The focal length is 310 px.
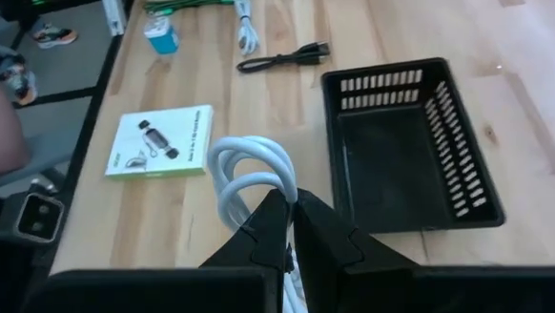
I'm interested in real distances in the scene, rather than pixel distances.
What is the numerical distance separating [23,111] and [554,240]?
2237 millimetres

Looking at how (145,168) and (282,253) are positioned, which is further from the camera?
(145,168)

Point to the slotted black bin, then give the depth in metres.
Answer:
(405, 149), 0.303 metres

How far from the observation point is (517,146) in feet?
0.94

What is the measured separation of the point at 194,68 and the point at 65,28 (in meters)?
2.21

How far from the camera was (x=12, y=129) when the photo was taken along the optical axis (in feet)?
1.96

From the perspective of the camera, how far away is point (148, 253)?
302mm

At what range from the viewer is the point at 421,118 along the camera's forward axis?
0.31 m

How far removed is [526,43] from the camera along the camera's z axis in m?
0.34

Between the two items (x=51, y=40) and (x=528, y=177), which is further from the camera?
(x=51, y=40)

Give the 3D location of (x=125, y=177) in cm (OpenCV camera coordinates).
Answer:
(-17.1, 2.4, 34.3)

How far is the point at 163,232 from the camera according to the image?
0.31 m

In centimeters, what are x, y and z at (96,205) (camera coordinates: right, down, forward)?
(-20.2, 5.5, 33.9)

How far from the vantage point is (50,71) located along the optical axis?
1.83 m

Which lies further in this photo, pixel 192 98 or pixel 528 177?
pixel 192 98

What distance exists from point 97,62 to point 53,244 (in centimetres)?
179.7

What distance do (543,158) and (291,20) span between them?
31.9 cm

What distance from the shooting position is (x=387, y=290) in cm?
4.4
